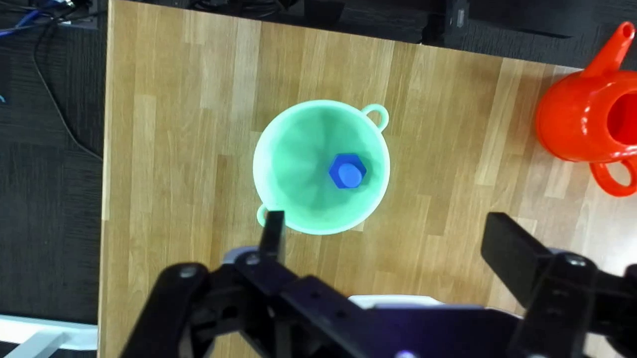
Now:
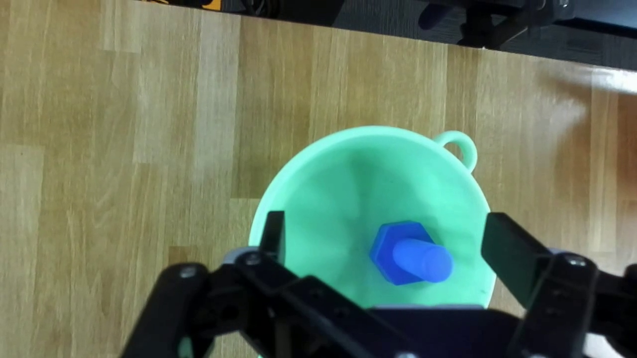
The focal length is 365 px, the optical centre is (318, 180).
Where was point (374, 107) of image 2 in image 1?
[340, 82]
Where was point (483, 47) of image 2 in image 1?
[420, 44]
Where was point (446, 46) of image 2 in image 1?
[393, 43]
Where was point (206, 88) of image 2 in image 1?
[239, 66]
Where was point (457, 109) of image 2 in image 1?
[395, 85]
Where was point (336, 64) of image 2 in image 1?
[318, 53]
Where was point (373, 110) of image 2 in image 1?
[339, 83]
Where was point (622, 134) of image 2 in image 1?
[517, 108]
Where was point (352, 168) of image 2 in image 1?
[322, 119]
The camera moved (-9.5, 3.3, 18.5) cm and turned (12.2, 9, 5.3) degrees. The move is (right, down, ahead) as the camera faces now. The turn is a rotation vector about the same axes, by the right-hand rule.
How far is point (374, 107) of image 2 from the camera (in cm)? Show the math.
Match in image 1: (340, 82)
Lens distortion: small
With the camera's turn undone = (340, 82) rotated by (-12.2, -9, -5.3) degrees = (277, 163)
Shift in x = 277 − 374 = -97 px
Pixels from centre = 277 − 318 = -41 px
Depth = (focal length × move right − pixels from centre × move ahead) / shift = (365 × (-9.5) − (-41) × 18.5) / (-97) = (-3467.5 − (-758.5)) / (-97) = -2709 / (-97) = 27.9 cm
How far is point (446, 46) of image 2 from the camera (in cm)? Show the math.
Match in image 1: (393, 43)
Lens distortion: small
With the camera's turn undone = (393, 43) rotated by (-12.2, -9, -5.3) degrees = (324, 125)
Shift in x = 324 − 446 = -122 px
Pixels from centre = 324 − 318 = 6 px
Depth = (focal length × move right − pixels from centre × move ahead) / shift = (365 × (-9.5) − 6 × 18.5) / (-122) = (-3467.5 − 111) / (-122) = -3578.5 / (-122) = 29.3 cm
